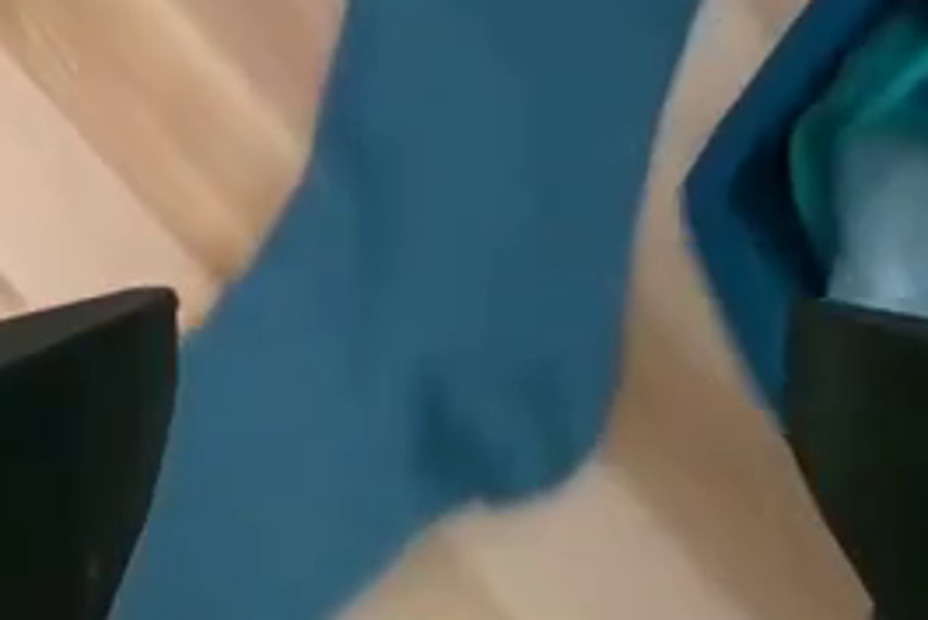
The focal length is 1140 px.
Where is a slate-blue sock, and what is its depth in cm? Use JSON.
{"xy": [397, 376], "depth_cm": 30.9}
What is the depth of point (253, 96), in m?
0.32
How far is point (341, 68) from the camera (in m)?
0.32
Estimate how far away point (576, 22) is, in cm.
31.0
